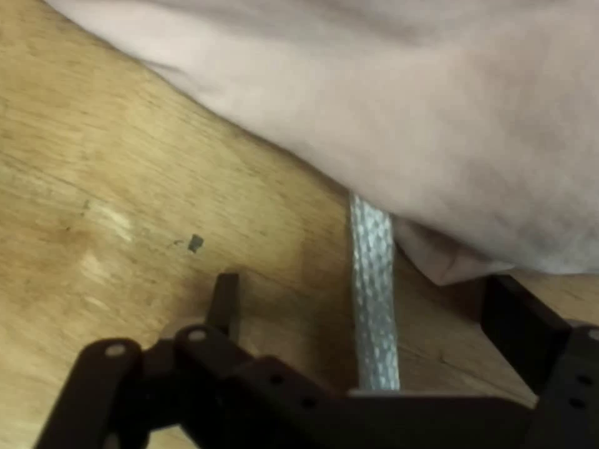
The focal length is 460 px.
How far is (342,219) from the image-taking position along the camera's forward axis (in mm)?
159

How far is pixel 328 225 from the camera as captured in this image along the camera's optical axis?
0.16 metres

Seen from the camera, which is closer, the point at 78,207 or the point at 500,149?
the point at 500,149

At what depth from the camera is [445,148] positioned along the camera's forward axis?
0.13 m

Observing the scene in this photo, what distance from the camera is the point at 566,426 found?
3.10 inches

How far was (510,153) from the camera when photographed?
13.1 centimetres

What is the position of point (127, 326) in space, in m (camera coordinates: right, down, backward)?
(-0.063, 0.038, -0.165)

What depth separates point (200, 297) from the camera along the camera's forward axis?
0.16m

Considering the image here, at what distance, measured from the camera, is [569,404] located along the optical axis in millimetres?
86

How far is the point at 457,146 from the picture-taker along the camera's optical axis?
5.25 inches

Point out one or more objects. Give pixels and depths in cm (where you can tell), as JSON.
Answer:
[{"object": "rope", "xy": [375, 299]}, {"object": "peach cloth", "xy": [438, 124], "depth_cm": 13.4}]

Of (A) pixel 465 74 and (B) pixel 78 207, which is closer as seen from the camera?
(A) pixel 465 74

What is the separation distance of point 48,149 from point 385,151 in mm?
113

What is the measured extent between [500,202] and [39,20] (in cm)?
15.6

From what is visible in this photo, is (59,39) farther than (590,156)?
Yes

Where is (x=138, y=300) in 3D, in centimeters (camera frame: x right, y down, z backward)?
(-5.8, 2.8, -16.3)

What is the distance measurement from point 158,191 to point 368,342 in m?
0.09

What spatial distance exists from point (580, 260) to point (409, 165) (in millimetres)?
58
